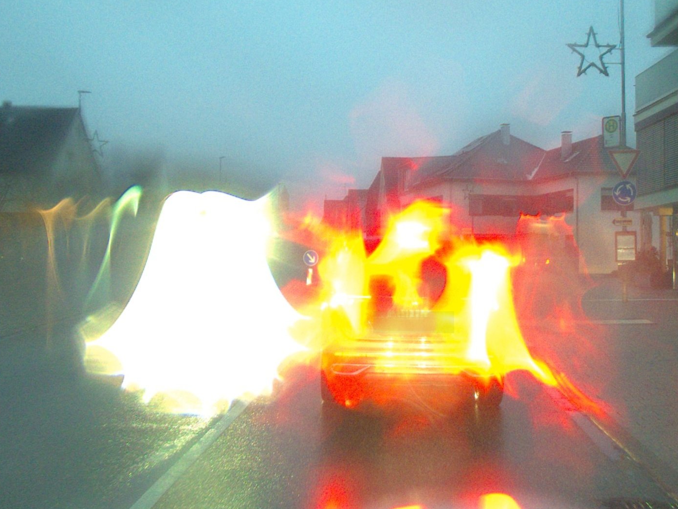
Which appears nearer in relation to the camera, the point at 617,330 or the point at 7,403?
the point at 7,403

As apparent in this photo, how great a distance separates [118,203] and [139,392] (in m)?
75.4

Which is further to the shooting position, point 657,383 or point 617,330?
point 617,330

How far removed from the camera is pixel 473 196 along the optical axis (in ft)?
216

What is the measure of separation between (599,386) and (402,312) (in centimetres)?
293

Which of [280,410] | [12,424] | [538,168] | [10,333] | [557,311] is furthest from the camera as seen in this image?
[538,168]

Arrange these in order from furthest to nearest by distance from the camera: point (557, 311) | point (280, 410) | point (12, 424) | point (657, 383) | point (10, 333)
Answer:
point (557, 311) → point (10, 333) → point (657, 383) → point (280, 410) → point (12, 424)

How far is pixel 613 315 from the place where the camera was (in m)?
15.6

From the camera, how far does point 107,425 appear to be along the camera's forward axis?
6778 millimetres

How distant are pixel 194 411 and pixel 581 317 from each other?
10.1 meters

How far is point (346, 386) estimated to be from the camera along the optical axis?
23.0ft

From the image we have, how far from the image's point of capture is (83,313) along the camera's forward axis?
16.5m

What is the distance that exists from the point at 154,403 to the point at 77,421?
92cm

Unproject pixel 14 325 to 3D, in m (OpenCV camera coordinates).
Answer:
(-5.60, 1.16, 13.87)

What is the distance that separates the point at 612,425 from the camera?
6.89m

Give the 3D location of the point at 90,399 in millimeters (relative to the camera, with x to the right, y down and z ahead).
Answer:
(-2429, 1357, 7843)

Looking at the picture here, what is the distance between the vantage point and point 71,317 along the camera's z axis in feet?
51.5

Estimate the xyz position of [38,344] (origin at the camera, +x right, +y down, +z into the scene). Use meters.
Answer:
(-4.44, 1.26, 11.85)

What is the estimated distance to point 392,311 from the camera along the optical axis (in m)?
7.09

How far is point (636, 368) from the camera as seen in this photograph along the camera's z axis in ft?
31.2

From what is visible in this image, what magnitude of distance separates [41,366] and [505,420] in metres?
5.76

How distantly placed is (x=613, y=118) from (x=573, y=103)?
1120mm

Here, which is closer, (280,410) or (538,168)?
(280,410)
